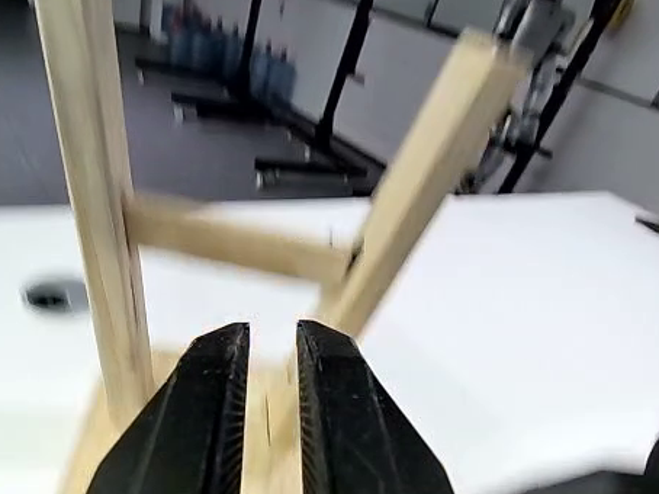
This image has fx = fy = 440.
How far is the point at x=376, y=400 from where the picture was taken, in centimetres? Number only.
6.8
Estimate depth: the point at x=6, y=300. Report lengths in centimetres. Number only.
30.4
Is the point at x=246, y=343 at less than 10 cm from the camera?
yes
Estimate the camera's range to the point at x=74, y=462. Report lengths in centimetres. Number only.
21.8
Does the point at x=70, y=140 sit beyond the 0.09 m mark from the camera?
yes
